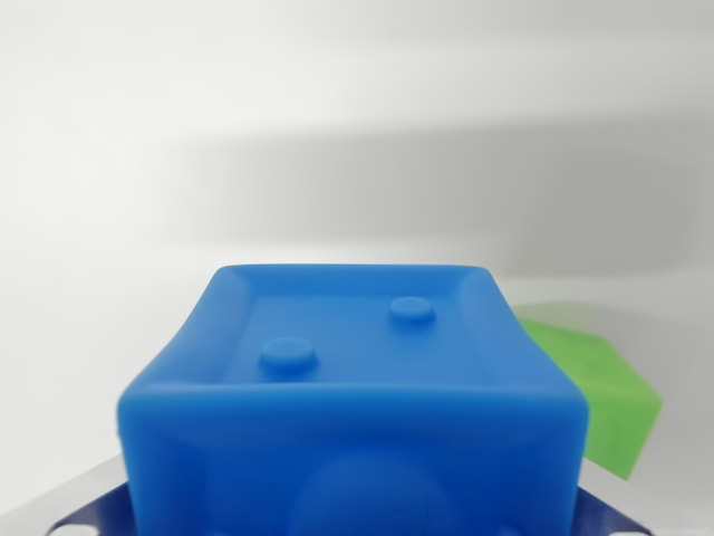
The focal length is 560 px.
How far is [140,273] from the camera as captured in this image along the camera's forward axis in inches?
9.31

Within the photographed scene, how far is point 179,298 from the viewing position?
239mm

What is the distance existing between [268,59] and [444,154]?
7.6 centimetres

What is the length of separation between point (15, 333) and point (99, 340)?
0.036 meters

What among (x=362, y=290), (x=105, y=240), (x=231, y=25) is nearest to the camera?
(x=362, y=290)

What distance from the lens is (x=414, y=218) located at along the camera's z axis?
228mm

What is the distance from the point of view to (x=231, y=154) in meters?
0.222

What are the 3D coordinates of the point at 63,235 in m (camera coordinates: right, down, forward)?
(-0.123, -0.014, 0.232)

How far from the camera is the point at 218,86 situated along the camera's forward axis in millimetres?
215

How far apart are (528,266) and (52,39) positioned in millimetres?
203

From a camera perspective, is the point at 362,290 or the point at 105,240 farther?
the point at 105,240

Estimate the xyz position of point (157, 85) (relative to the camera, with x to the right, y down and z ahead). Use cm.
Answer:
(-7.9, -7.0, 21.5)

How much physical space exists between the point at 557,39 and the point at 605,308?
0.109 metres

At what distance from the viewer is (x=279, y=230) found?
9.07 inches

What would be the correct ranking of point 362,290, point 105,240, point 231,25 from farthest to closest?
point 105,240, point 231,25, point 362,290

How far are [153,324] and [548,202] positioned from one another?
0.172m

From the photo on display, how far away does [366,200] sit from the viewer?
227 millimetres

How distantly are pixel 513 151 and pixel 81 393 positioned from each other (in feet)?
0.696

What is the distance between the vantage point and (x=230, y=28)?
0.209 m

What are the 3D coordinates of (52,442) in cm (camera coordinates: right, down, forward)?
(-14.3, 7.9, 26.0)

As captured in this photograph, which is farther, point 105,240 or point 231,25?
point 105,240

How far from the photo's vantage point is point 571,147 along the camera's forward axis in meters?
0.220
